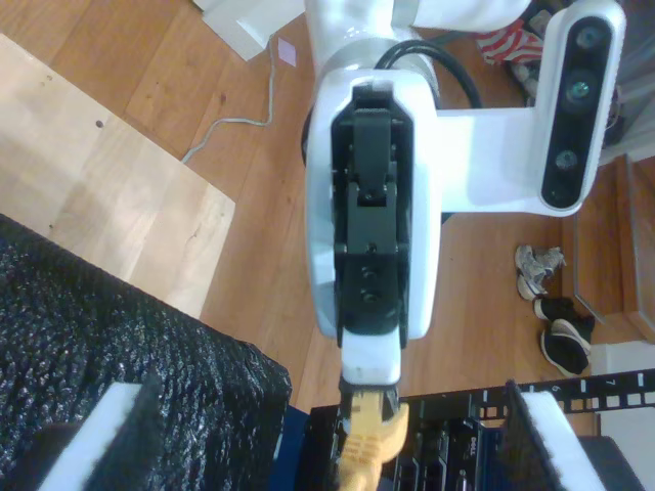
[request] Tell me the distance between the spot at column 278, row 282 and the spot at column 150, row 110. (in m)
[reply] about 0.58 m
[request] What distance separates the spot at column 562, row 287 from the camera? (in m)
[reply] about 2.76 m
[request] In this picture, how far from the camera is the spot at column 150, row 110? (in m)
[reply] about 1.64 m
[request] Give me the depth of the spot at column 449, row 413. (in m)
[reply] about 0.21 m
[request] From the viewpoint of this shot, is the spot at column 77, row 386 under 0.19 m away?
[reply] no
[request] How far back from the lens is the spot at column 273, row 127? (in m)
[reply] about 1.95 m
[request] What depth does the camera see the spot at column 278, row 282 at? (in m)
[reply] about 1.80 m
